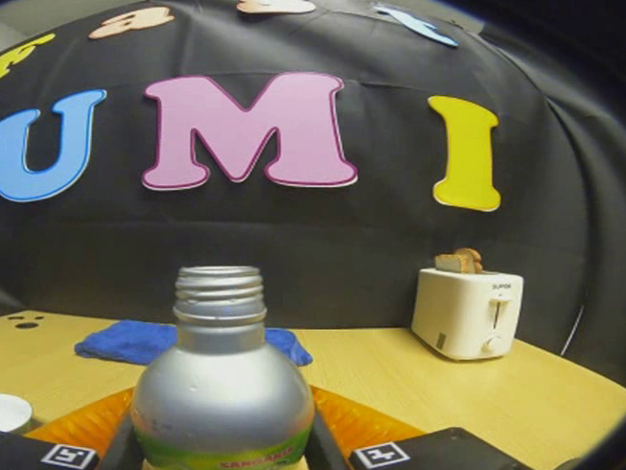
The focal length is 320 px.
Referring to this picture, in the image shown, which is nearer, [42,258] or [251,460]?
[251,460]

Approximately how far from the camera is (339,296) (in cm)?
56.0

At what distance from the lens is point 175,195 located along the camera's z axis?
48.0cm

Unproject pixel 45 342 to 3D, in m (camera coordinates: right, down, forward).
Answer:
(-0.429, 0.193, 0.324)

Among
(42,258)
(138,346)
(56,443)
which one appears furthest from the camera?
(42,258)

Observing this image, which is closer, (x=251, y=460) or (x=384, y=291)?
(x=251, y=460)

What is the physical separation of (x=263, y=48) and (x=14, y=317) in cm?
83.7

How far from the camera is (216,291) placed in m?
0.088

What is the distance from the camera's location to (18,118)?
36.0cm

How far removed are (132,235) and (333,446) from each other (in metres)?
0.525

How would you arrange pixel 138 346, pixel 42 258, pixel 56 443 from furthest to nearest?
pixel 42 258 > pixel 138 346 > pixel 56 443

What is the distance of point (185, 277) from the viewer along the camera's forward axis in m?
0.090

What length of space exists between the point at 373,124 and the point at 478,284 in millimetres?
339

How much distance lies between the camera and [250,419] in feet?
0.243

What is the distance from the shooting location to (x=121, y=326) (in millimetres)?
438

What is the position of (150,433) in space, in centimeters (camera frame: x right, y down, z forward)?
(-4.8, 7.2, 6.8)

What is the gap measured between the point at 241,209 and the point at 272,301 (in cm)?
19.8

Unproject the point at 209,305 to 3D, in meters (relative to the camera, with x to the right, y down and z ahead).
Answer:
(-0.031, 0.024, 0.086)

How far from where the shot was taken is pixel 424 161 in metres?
0.530

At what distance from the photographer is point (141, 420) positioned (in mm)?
71

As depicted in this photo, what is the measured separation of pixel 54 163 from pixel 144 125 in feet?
0.652

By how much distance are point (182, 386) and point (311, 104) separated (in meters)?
0.525
